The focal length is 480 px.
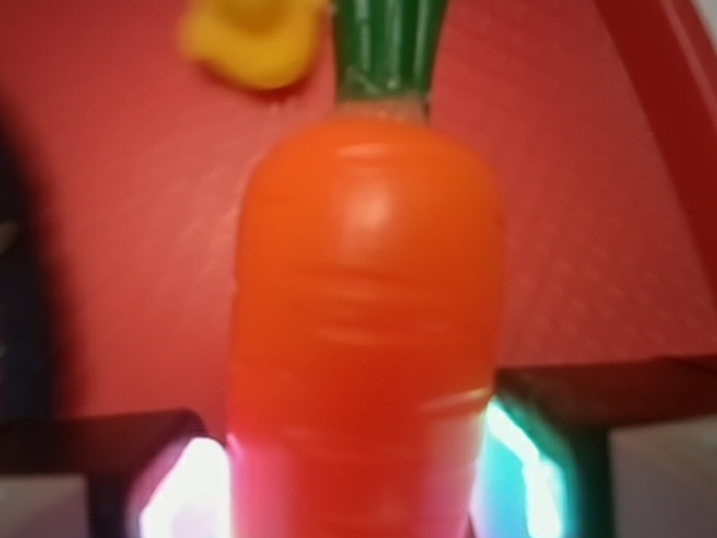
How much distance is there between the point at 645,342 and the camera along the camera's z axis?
13.3 centimetres

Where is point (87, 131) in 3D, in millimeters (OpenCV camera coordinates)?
(-72, -37, 122)

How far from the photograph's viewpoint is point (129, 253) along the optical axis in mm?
122

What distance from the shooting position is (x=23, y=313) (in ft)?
0.370

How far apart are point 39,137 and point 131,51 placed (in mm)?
33

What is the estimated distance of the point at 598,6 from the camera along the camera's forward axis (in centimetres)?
13.3

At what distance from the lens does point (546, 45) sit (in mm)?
134

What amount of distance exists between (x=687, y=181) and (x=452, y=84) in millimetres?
71

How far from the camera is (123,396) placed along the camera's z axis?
0.393ft

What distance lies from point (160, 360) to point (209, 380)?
14mm

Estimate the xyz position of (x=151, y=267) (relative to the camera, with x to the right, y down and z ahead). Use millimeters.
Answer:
(-54, 0, 122)

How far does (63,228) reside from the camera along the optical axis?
0.395 ft

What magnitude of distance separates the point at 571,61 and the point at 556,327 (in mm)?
75

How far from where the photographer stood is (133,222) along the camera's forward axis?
0.122 meters
